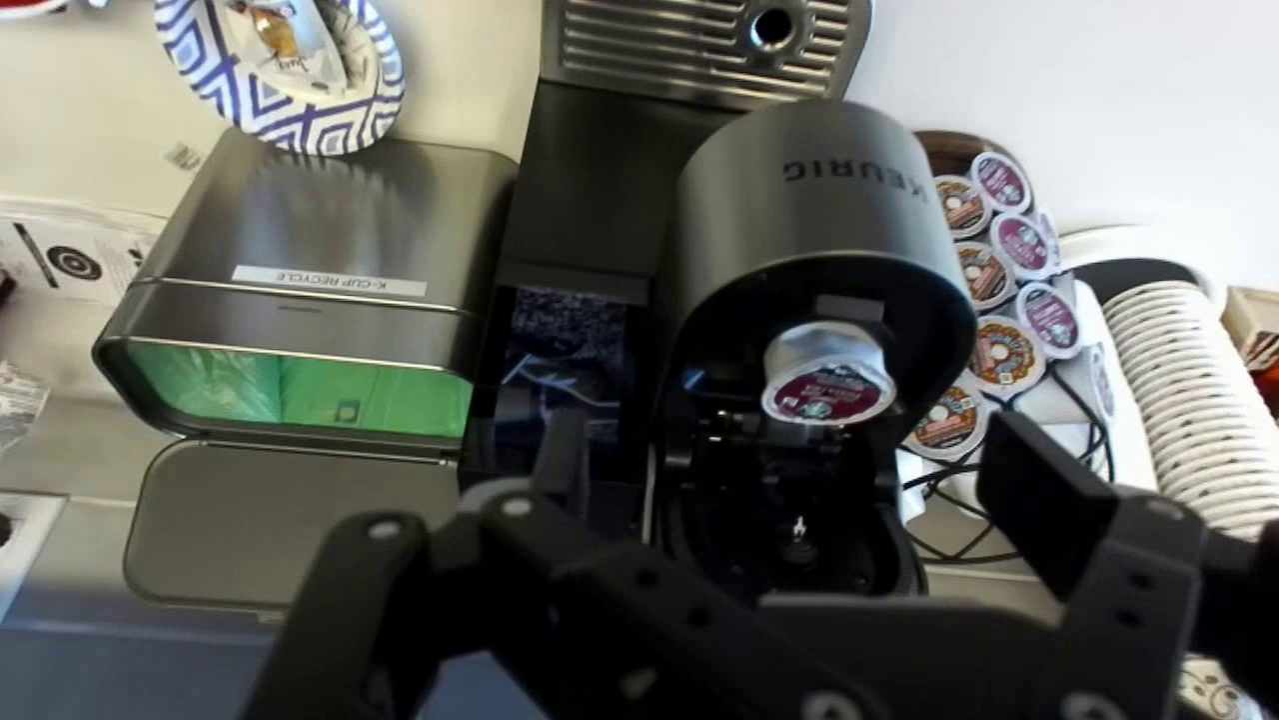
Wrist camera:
Q: I'd like the distance from the camera to the white container. No need to be exact.
A: 0.27 m
Q: How wide is the white container, for grasping purposes? No need to be exact.
A: 0.05 m
Q: Please tell me the depth of the opened coffee maker as seen from the camera. No need to be exact.
A: 0.27 m
